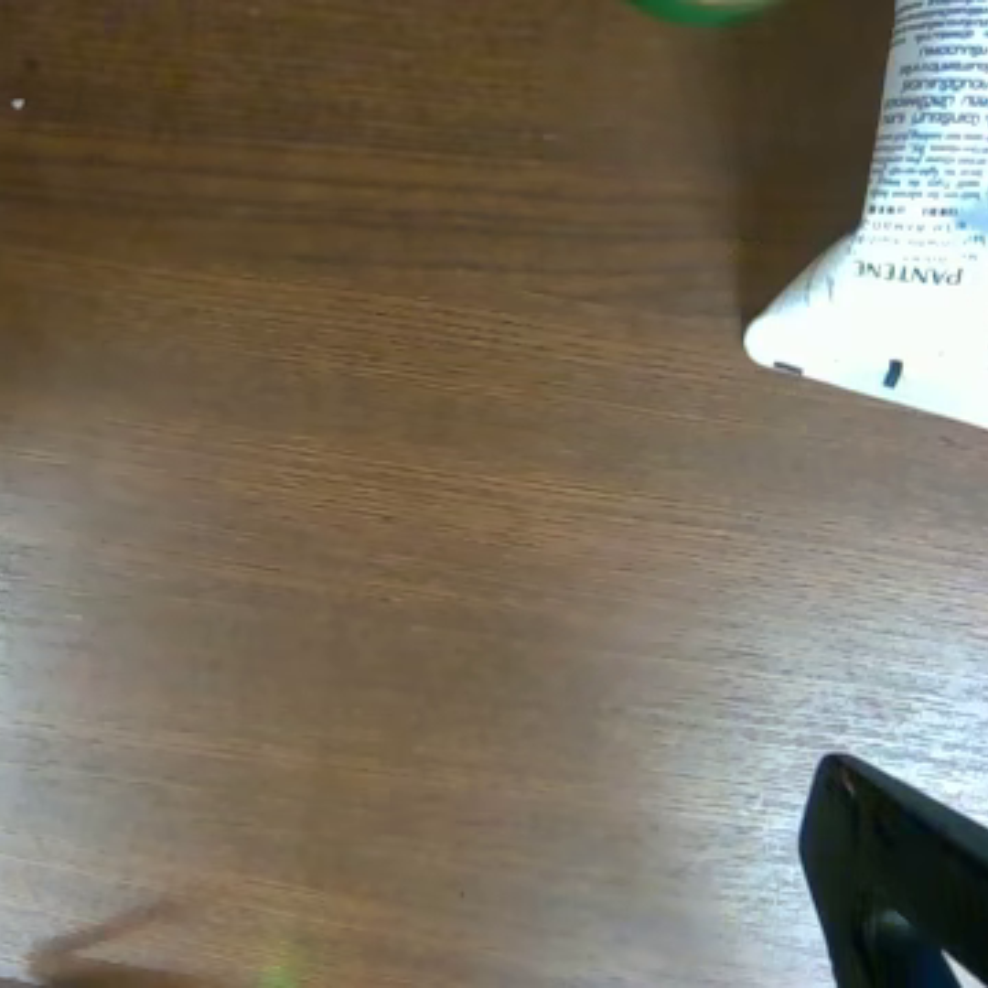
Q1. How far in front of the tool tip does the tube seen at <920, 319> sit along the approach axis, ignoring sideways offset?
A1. about 0.131 meters

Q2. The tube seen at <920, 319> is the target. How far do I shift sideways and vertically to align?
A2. right 0.128 meters, up 0.019 meters

